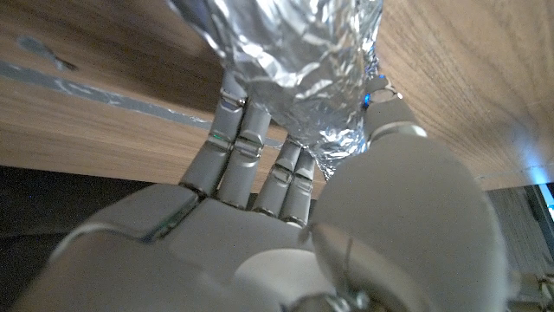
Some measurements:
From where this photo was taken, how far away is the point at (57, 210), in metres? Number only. 0.300
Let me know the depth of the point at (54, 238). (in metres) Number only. 0.289
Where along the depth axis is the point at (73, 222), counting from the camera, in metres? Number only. 0.306
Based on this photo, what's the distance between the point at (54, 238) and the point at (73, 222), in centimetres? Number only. 2.7
